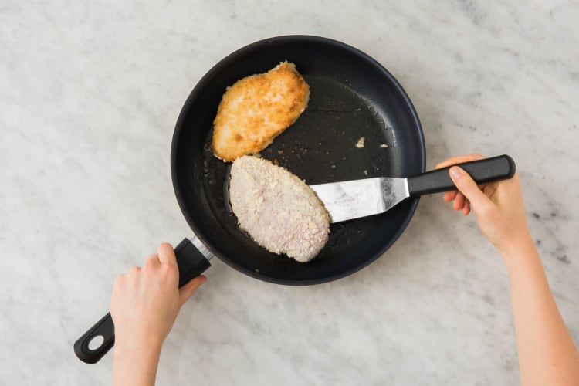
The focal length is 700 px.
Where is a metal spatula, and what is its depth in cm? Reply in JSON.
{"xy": [403, 187], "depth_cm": 72.9}
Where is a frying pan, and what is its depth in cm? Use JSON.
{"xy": [297, 150], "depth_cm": 78.6}
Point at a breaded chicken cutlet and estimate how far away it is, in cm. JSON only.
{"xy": [278, 208], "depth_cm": 76.7}
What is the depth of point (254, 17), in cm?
80.3
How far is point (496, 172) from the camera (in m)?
0.674
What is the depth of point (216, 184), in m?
0.784
